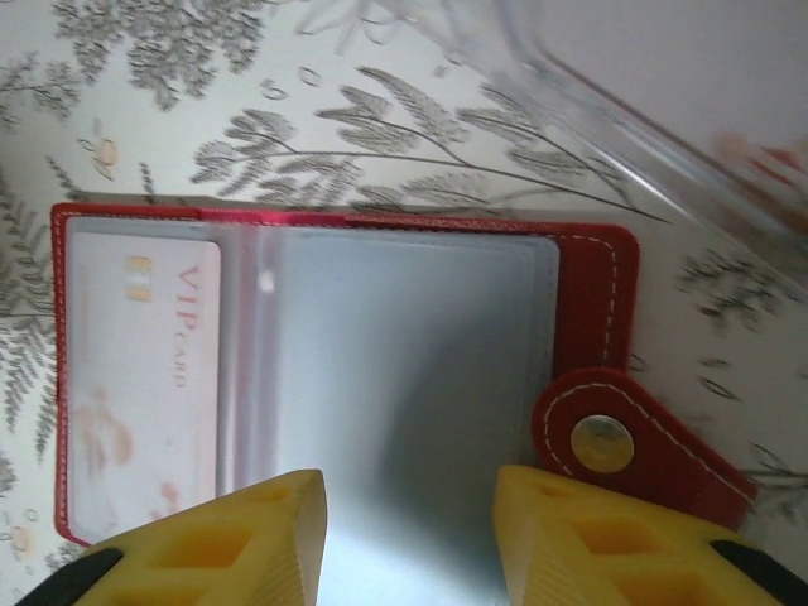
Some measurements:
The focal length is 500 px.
Could you estimate how far the wallet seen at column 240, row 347 is from the camera? Report lengths in millimeters. Reply in plain English.
Roughly 121 mm from the viewpoint.
Which way is the card seen at column 144, row 296 from the hand, and how far along each of the hand's axes? Report lengths in millimeters. Reply in plain English.
The card seen at column 144, row 296 is 72 mm to the left, 17 mm up and 52 mm forward.
I need to center on the wallet. Shift left or right? Reply in plain English.
Left for the wallet.
Is moving up or moving down in the wrist cam view what aims the gripper at the wallet? Reply in plain English.
Go up.
